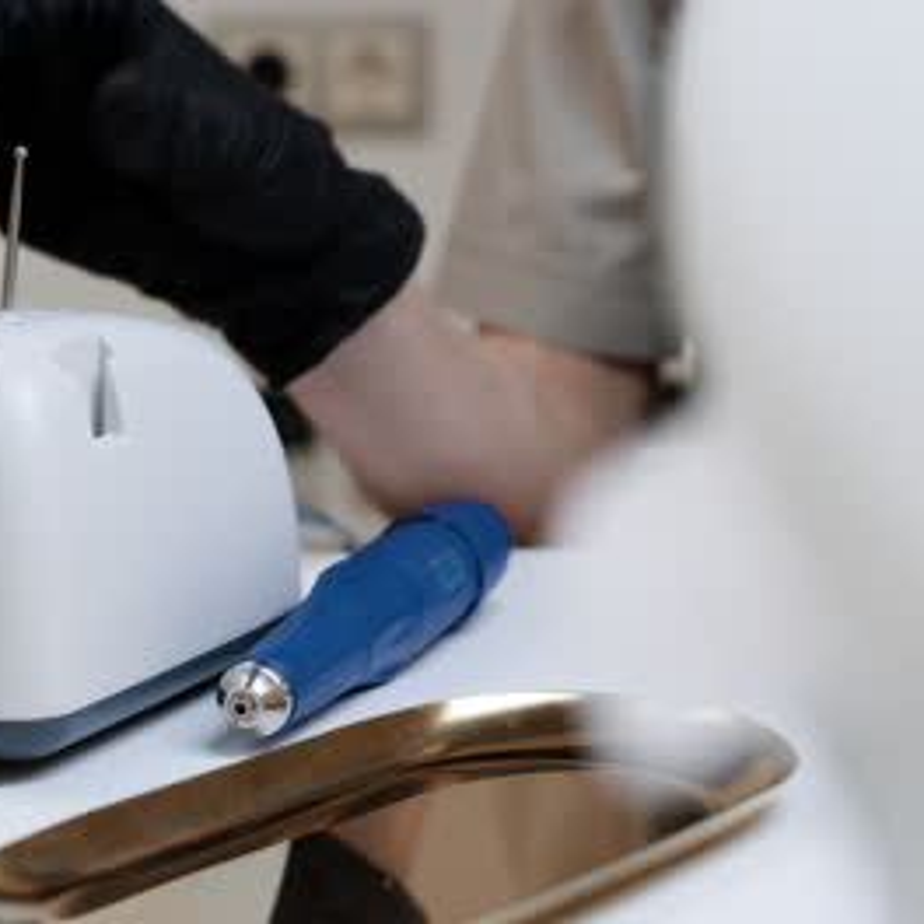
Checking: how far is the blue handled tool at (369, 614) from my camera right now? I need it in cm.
about 55.0 cm

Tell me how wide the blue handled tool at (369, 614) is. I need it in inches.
about 1.1 in

